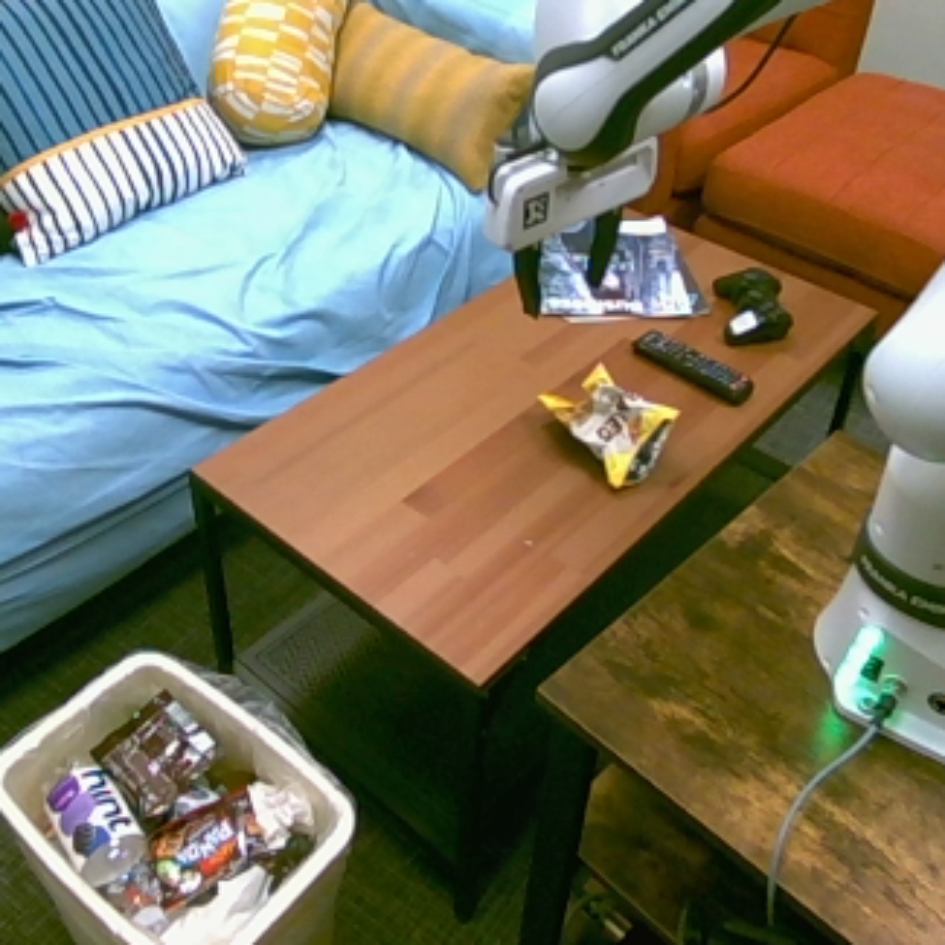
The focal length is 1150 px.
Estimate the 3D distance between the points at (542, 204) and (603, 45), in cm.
23.0
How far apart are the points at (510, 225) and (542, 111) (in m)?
0.16
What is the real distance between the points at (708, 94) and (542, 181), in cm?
17.1
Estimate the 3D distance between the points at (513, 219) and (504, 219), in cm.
0.9
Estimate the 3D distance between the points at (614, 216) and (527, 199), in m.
0.14
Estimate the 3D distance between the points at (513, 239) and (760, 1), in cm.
35.1
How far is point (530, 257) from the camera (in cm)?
109.7
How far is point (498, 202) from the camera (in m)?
1.04
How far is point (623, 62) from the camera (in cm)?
84.6
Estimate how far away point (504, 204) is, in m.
1.04
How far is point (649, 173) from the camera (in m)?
1.14
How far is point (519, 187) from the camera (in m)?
1.03
